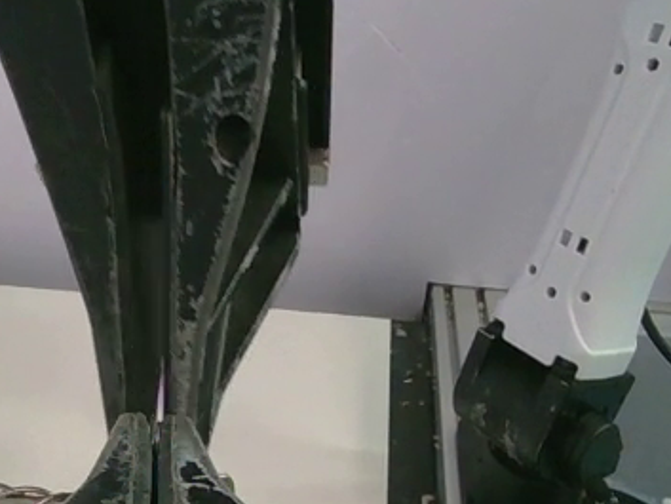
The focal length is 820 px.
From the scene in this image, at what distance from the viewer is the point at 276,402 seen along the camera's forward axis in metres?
0.67

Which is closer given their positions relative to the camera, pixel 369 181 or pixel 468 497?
pixel 468 497

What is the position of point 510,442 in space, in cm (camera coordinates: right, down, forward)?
(9.7, 10.8, 48.4)

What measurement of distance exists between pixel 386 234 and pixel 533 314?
356 mm

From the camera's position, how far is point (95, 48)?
6.09 inches

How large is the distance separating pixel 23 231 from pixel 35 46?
737 mm

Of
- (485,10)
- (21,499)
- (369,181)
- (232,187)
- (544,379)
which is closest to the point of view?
(232,187)

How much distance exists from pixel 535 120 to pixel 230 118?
642 mm

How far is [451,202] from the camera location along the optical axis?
80.5cm

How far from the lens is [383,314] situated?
861 mm

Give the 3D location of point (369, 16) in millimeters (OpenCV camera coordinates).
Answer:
(24, -196, 731)

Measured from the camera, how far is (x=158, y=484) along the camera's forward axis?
0.354 ft

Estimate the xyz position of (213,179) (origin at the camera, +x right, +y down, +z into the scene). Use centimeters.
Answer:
(-2.4, -1.4, 16.1)

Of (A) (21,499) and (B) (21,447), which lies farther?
(B) (21,447)

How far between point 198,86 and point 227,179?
1.8cm

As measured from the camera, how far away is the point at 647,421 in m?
0.68

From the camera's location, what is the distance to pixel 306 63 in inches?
7.83

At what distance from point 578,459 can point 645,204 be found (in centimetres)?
14.2

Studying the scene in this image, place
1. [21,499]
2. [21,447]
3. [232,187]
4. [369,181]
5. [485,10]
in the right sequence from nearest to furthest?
[232,187], [21,499], [21,447], [485,10], [369,181]

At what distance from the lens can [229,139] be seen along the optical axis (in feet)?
0.53

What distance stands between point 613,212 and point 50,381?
0.45 m

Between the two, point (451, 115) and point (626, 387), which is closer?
point (626, 387)

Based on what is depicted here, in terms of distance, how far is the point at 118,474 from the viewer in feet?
0.35
